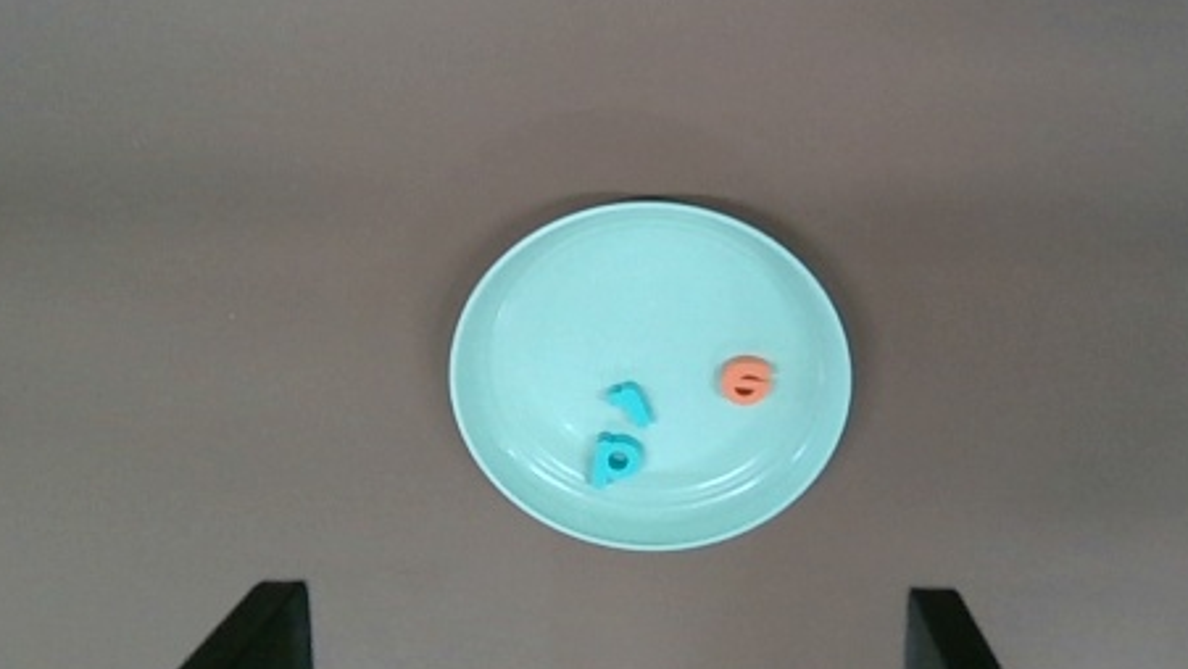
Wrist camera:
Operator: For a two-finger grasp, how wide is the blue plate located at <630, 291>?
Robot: In reality, the blue plate located at <630, 291> is 19.6cm wide.
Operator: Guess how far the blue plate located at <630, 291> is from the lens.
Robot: From where the picture was taken, the blue plate located at <630, 291> is about 50.8cm away.
